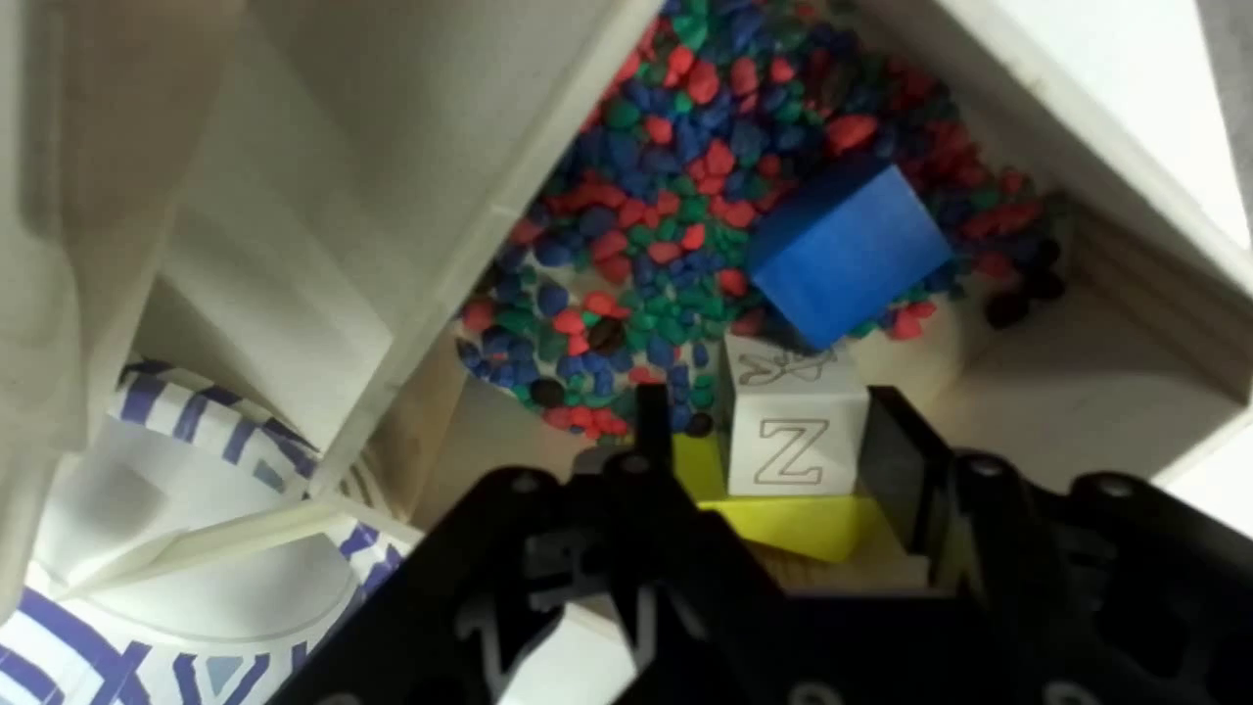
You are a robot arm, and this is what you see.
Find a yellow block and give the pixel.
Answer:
(798, 524)
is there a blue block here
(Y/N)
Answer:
Y.
